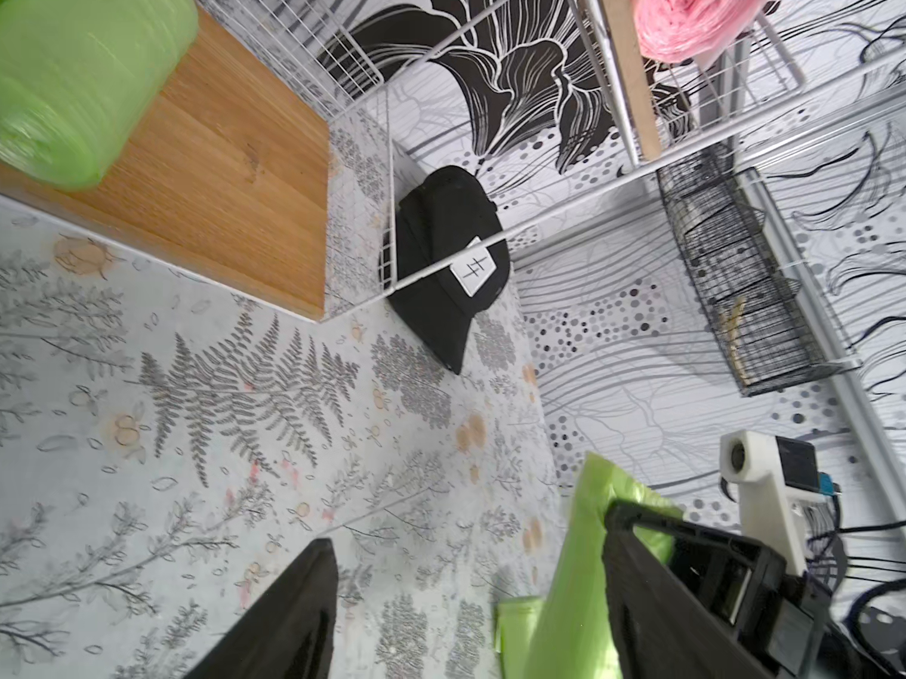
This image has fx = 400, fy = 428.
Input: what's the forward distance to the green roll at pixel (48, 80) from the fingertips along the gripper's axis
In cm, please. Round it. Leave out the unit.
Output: 11
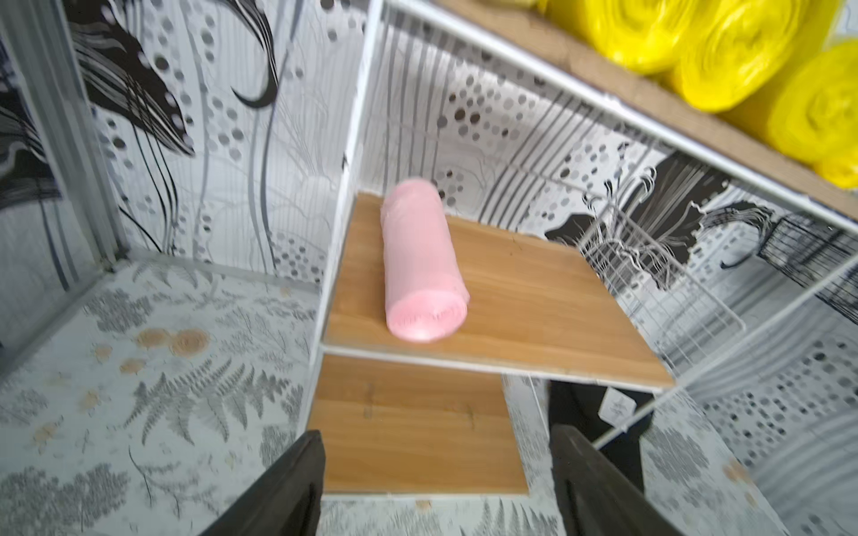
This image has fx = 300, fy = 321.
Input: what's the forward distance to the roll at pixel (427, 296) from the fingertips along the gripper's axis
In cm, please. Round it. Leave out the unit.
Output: 10
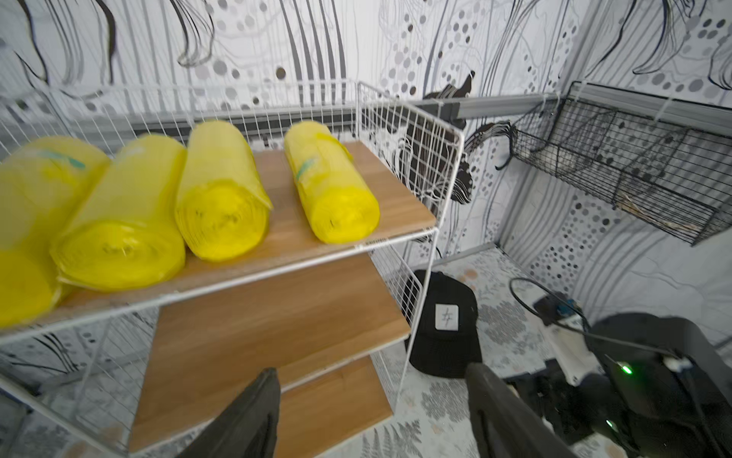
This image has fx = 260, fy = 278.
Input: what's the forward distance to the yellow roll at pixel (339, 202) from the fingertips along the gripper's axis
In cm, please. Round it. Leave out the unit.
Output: 10
